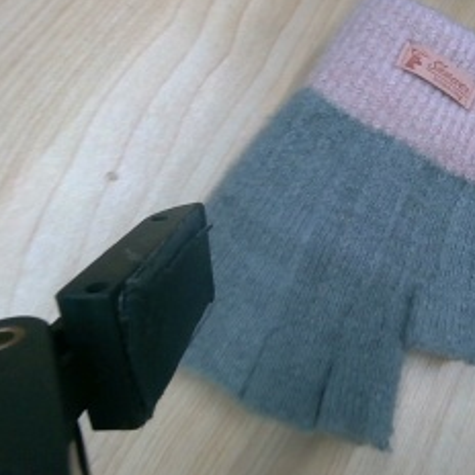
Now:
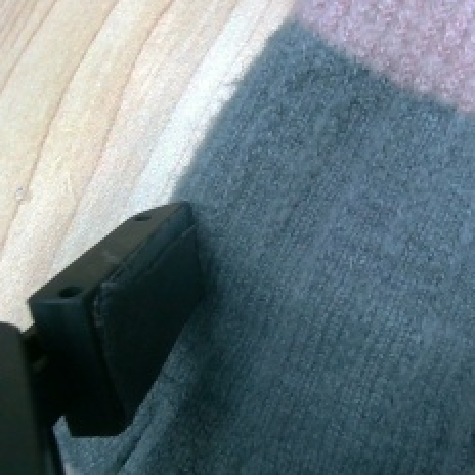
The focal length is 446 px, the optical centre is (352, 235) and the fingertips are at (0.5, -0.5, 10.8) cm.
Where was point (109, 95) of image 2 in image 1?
[174, 118]
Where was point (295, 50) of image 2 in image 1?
[309, 102]
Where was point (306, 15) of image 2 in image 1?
[315, 84]
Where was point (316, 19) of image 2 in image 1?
[321, 87]
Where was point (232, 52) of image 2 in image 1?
[258, 98]
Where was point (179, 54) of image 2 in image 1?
[222, 96]
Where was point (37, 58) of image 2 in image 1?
[125, 90]
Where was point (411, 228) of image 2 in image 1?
[370, 199]
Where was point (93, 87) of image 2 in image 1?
[164, 111]
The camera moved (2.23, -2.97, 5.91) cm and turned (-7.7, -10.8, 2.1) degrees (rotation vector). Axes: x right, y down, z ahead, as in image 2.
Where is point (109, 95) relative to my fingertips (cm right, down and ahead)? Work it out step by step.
Match in image 1: (174, 118)
Lens distortion: small
Without the rotation = (174, 118) rotated by (7.7, 10.8, -2.1) degrees = (255, 65)
Shift in x = 255 − 109 = 146 px
Pixels from centre = 255 − 352 = -97 px
Depth = (focal length × move right − pixels from centre × move ahead) ÷ shift = (446 × 2.23 − (-97) × 5.91) ÷ 146 = (994.58 − (-573.27)) ÷ 146 = 1567.85 ÷ 146 = 10.7 cm
Right of the camera = (x − centre x) × depth ÷ focal length = (109 − 352) × 10.7 ÷ 446 = -5.8 cm
Down from the camera = (y − centre y) × depth ÷ focal length = (95 − 235) × 10.7 ÷ 446 = -3.4 cm
Offset = (right, down, depth) − fingertips = (-5.8, -3.4, 10.7) − (0.5, -0.5, 10.8) = (-6.3, -2.9, -0.1) cm
Between the fingers? no
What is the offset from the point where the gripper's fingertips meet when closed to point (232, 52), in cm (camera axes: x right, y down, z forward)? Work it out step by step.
Match in image 1: (258, 98)
Lens distortion: small
Without the rotation = (258, 98) rotated by (7.7, 10.8, -2.1) degrees = (335, 35)
Shift in x = 335 − 232 = 103 px
Pixels from centre = 335 − 352 = -17 px
Depth = (focal length × move right − pixels from centre × move ahead) ÷ shift = (446 × 2.23 − (-17) × 5.91) ÷ 103 = (994.58 − (-100.47)) ÷ 103 = 1095.05 ÷ 103 = 10.6 cm
Right of the camera = (x − centre x) × depth ÷ focal length = (232 − 352) × 10.6 ÷ 446 = -2.9 cm
Down from the camera = (y − centre y) × depth ÷ focal length = (52 − 235) × 10.6 ÷ 446 = -4.3 cm
Offset = (right, down, depth) − fingertips = (-2.9, -4.3, 10.6) − (0.5, -0.5, 10.8) = (-3.4, -3.8, -0.2) cm
Between the fingers? no
